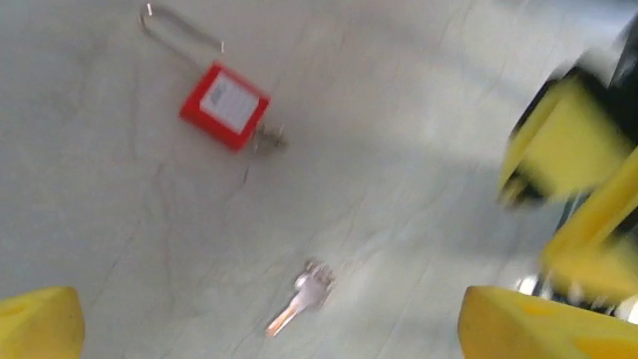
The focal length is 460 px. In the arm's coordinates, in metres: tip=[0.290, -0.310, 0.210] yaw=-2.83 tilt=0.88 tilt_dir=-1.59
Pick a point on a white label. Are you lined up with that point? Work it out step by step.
White label: at (229, 101)
Where the gripper would land, going straight down: (147, 310)
Error right in the picture ≈ 0.036 m
Error up in the picture ≈ 0.123 m
Picture right, in the arm's axes = (cos(yaw), sin(yaw)) = (cos(-2.83), sin(-2.83)) = (-0.952, -0.307)
Picture up, in the arm's axes = (-sin(yaw), cos(yaw)) = (0.307, -0.952)
Move = error right × picture right + error up × picture up = 0.036 × (-0.952, -0.307) + 0.123 × (0.307, -0.952) = (0.003, -0.128) m
New position = tip + move = (0.290, -0.310) + (0.003, -0.128) = (0.293, -0.438) m
Length of the move = √(0.003² + (-0.128)²) = 0.128 m
Lined up (within 0.02 m)? 0.128 ≥ 0.02, so no
